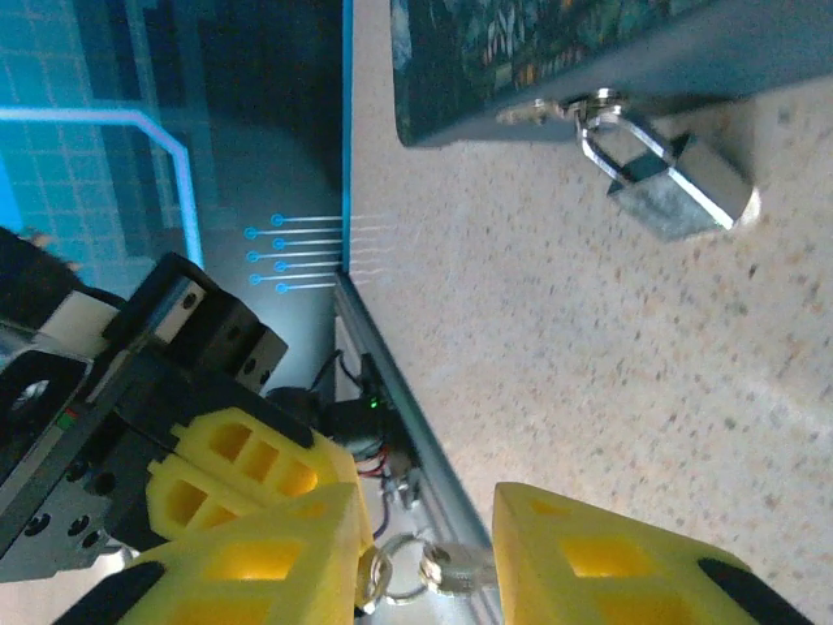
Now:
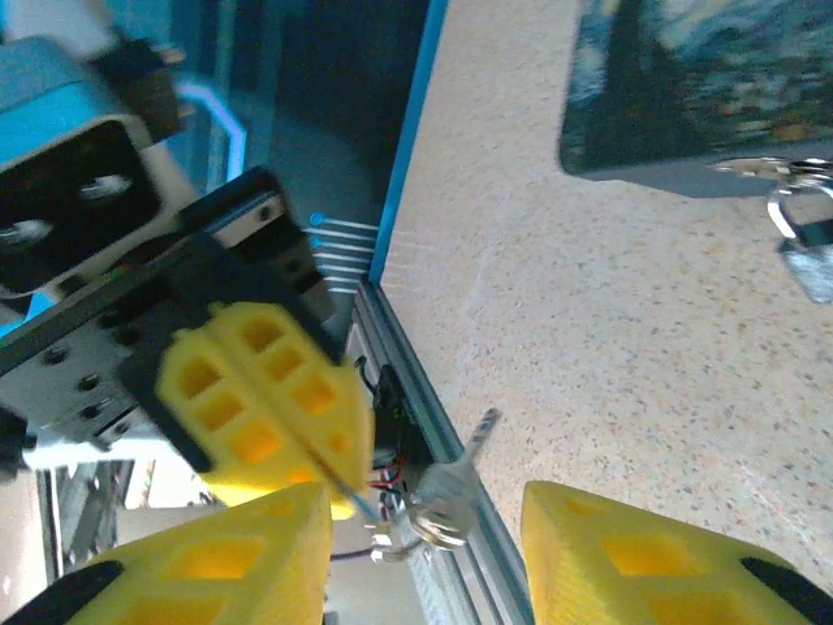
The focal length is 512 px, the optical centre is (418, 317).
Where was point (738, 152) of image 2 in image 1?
[502, 103]
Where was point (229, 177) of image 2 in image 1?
[181, 196]
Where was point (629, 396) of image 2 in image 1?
[543, 360]
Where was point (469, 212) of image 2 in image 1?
[400, 190]
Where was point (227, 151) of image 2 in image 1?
[172, 171]
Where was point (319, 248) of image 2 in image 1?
[288, 247]
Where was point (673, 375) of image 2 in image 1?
[572, 334]
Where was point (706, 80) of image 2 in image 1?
[469, 28]
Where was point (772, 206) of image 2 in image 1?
[586, 149]
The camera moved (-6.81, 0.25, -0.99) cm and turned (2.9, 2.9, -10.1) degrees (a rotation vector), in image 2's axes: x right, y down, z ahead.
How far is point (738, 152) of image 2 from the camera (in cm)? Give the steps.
In image 1: (502, 103)
Lens distortion: small
Corrected for the turn = (502, 103) rotated by (-2.9, -2.9, 10.1) degrees = (507, 150)
Disparity in x = 507 - 738 = -231 px
Pixels from centre = 507 - 418 = 89 px
Depth = (focal length * move right - pixels from centre * move ahead) / disparity = (512 * (-6.81) - 89 * (-0.99)) / (-231) = (-3486.72 - (-88.11)) / (-231) = -3398.61 / (-231) = 14.7 cm
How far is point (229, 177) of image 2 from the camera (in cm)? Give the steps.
In image 1: (181, 196)
Lens distortion: small
Corrected for the turn = (181, 196) rotated by (-2.9, -2.9, 10.1) degrees = (175, 178)
Disparity in x = 175 - 229 = -54 px
Pixels from centre = 175 - 418 = -243 px
Depth = (focal length * move right - pixels from centre * move ahead) / disparity = (512 * (-6.81) - (-243) * (-0.99)) / (-54) = (-3486.72 - 240.57) / (-54) = -3727.29 / (-54) = 69.0 cm
